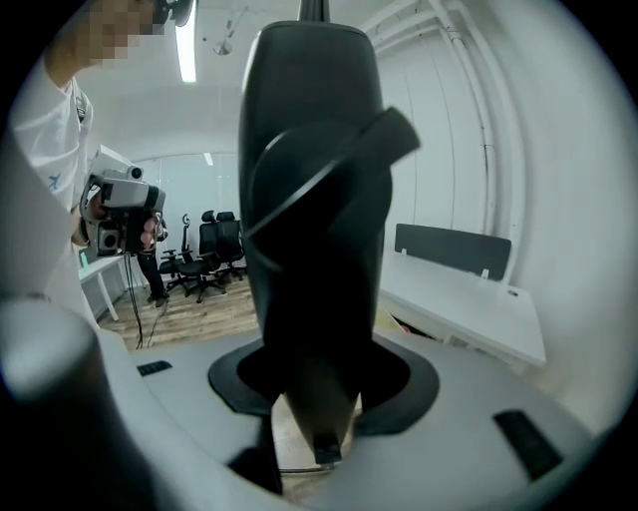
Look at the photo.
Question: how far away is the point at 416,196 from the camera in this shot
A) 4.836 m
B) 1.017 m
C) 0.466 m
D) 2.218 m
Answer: B

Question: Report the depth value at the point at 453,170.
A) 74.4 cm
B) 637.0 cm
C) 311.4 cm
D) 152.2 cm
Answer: A

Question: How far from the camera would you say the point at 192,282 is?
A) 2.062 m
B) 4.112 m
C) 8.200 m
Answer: A

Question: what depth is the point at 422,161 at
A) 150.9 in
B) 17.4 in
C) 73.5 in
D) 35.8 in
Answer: D

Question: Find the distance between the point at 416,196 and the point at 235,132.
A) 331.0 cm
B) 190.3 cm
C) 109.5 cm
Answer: A

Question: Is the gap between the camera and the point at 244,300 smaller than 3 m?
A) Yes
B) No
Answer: A

